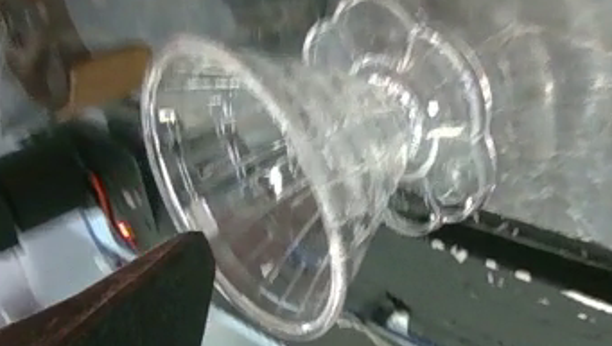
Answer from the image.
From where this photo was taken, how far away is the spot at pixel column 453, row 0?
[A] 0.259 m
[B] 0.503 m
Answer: [A]
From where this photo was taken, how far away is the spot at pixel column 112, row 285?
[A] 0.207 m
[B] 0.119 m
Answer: [B]
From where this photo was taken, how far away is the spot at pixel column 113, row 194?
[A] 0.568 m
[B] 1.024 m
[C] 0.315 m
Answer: [A]
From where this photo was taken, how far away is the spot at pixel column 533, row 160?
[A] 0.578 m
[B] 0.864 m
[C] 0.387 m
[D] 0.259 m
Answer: [D]
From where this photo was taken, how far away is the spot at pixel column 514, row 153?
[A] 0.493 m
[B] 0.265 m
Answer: [B]
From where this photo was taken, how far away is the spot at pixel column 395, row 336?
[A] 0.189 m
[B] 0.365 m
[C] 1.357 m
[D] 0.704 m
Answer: [B]
